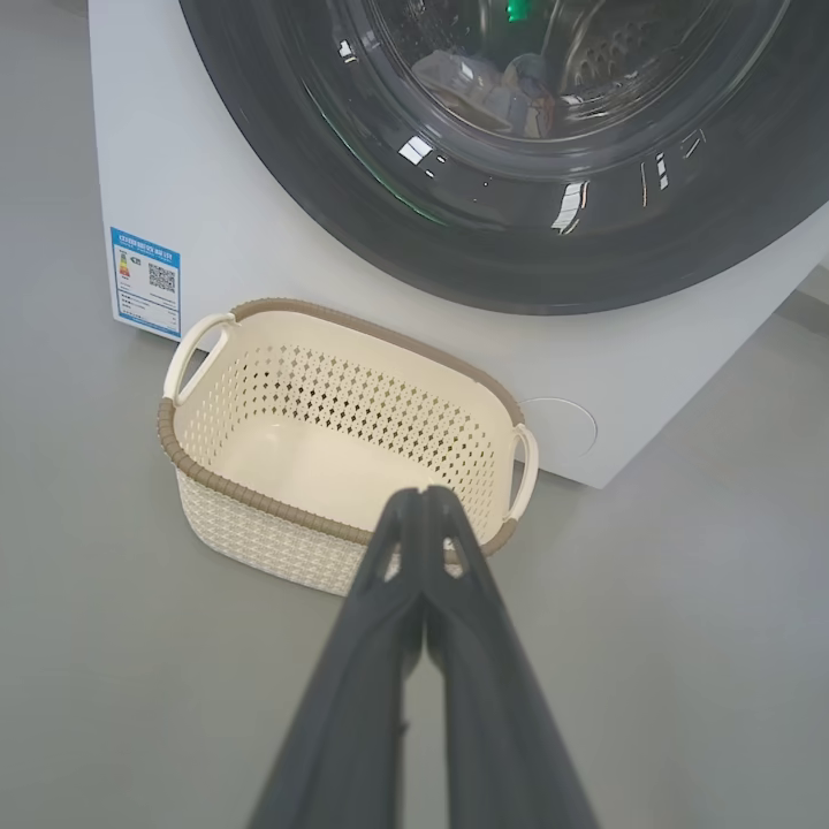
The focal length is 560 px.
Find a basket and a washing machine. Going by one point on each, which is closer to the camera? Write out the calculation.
Basket: at (325, 416), depth ≈ 57.6 cm
Washing machine: at (549, 180), depth ≈ 41.6 cm
Depths: 41.6 < 57.6
Answer: washing machine
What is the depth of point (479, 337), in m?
0.516
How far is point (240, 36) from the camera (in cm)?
34.4
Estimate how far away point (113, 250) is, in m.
0.505
